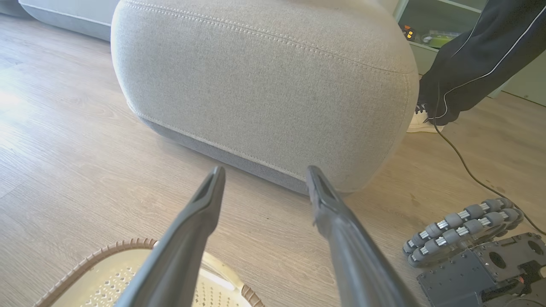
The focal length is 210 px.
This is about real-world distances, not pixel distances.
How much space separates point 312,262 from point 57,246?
18.42 inches

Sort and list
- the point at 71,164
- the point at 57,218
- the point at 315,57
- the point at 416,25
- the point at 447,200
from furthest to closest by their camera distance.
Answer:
the point at 416,25 > the point at 447,200 > the point at 71,164 > the point at 57,218 > the point at 315,57

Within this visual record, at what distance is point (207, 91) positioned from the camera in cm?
36.3

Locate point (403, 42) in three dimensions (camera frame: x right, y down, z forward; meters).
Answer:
(0.217, -0.172, 0.336)

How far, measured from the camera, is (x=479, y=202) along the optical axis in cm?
61.7

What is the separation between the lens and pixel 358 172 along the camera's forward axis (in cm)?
36.7

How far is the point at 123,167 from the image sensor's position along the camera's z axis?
0.495m

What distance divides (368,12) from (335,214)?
46.2 centimetres

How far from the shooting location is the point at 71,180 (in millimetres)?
448

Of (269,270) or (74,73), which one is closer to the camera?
(269,270)

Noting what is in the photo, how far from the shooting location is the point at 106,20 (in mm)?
845

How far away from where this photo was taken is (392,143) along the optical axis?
0.336 meters

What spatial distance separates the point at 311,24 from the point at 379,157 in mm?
236

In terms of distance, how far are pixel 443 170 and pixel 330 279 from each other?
59.6cm

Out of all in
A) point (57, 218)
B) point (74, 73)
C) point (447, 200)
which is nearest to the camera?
point (57, 218)

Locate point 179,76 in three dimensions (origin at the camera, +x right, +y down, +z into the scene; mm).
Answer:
(-161, -125, 365)

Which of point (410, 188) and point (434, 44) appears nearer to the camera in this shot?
point (410, 188)

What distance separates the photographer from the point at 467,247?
32.2 centimetres

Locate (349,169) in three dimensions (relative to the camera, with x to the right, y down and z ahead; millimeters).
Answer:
(135, 38, 359)

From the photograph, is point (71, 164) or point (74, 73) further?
point (74, 73)

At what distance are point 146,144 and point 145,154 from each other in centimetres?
4.1

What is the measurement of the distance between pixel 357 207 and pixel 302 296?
10.02 inches

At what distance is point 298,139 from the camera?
35.1 cm
